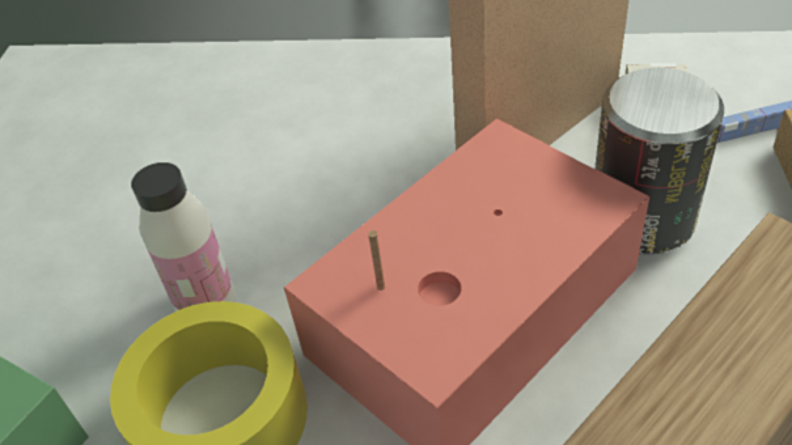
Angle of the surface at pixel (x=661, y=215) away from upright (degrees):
0 deg
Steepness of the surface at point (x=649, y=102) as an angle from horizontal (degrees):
0 deg
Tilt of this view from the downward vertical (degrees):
43 deg
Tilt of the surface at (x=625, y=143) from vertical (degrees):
0 deg
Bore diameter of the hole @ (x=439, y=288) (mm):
25 mm
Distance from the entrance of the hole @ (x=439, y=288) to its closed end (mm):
10 mm
